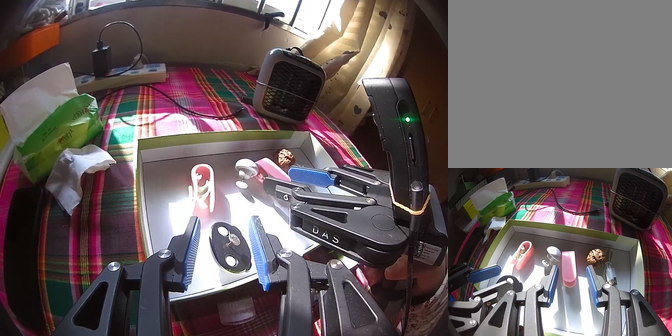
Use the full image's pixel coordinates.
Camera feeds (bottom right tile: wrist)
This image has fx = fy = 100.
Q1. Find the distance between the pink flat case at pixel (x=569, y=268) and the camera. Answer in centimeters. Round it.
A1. 11 centimeters.

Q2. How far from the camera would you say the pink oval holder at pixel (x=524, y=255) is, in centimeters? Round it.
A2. 13 centimeters.

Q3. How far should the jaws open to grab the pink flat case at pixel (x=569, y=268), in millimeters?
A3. 17 millimeters.

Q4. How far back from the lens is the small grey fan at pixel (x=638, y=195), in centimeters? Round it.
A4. 13 centimeters.

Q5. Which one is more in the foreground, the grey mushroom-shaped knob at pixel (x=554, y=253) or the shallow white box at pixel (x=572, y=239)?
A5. The grey mushroom-shaped knob.

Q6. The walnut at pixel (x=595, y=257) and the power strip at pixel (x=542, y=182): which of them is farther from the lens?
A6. The power strip.

